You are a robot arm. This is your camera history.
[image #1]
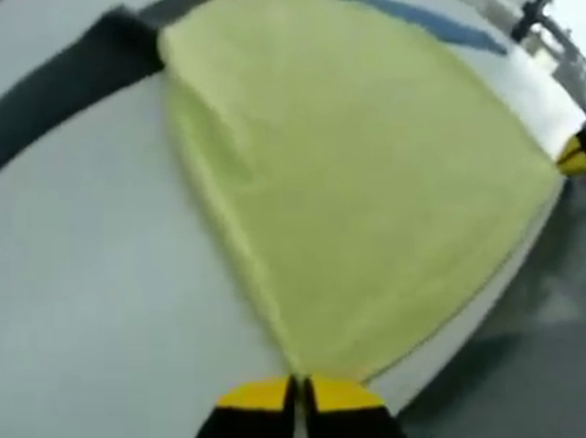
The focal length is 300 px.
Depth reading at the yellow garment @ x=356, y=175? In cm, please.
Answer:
17.4 centimeters.
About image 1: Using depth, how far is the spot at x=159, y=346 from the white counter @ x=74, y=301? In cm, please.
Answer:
5.0 centimeters.
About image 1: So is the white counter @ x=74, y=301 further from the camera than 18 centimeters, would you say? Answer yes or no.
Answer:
No.
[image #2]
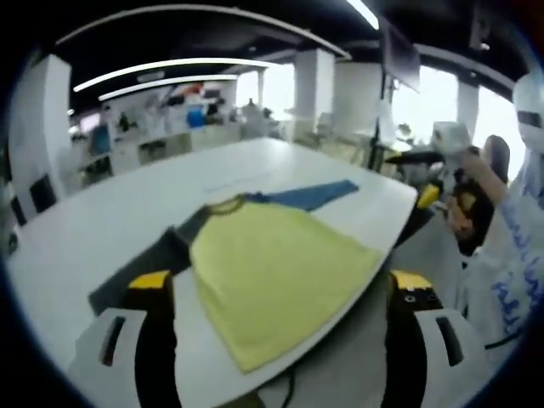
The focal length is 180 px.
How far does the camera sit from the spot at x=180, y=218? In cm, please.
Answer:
47.6 centimeters.
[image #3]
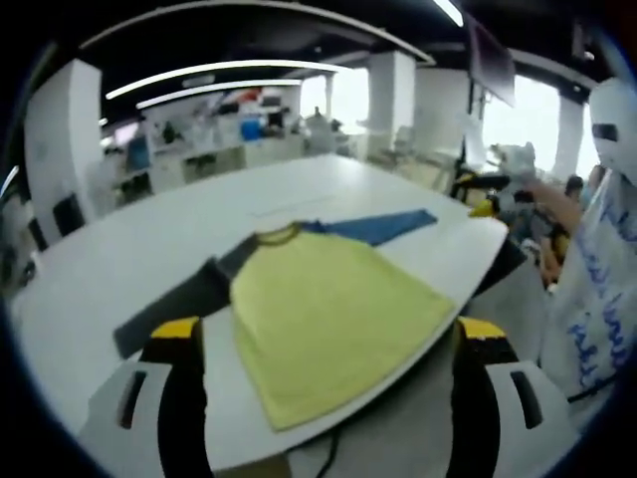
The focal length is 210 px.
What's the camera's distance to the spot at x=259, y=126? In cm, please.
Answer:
230.2 centimeters.
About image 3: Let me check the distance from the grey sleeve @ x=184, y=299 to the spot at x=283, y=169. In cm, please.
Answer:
89.7 centimeters.
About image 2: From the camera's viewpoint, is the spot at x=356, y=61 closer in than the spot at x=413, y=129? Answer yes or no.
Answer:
No.
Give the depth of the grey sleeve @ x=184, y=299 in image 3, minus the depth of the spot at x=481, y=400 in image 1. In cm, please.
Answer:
22.4 centimeters.
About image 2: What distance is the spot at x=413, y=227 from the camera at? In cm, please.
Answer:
46.6 centimeters.
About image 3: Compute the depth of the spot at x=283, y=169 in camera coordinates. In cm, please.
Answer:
110.1 centimeters.
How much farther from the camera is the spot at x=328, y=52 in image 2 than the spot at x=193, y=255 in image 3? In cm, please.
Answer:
298.0 centimeters.
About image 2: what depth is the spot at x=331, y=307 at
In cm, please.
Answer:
26.8 centimeters.
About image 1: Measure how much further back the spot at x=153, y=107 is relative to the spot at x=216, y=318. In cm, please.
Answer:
5.4 centimeters.
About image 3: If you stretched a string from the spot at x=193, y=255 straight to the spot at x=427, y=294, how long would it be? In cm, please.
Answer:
55.7 centimeters.
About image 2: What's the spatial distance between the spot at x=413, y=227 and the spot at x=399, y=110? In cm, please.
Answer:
379.6 centimeters.
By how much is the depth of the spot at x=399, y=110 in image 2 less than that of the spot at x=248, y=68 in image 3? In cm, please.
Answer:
124.5 centimeters.
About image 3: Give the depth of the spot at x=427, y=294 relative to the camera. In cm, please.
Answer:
37.6 centimeters.
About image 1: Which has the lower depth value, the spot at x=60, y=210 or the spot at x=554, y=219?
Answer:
The spot at x=60, y=210.
